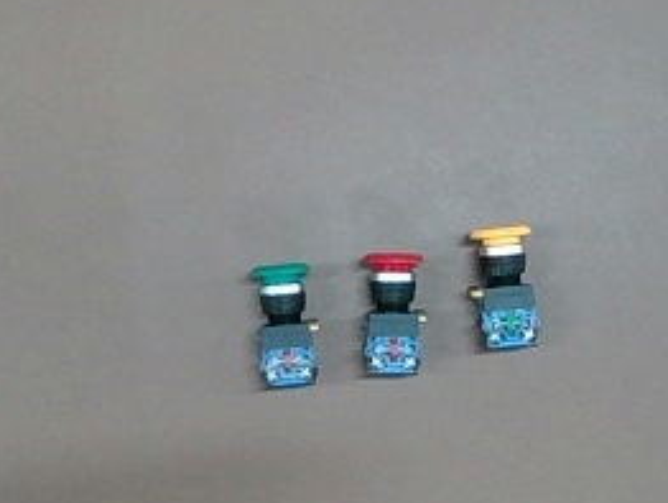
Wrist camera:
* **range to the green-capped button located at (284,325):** 0.629m
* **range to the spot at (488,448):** 0.648m
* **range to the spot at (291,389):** 0.648m
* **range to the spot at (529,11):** 0.659m
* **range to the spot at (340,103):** 0.657m
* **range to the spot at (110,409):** 0.648m
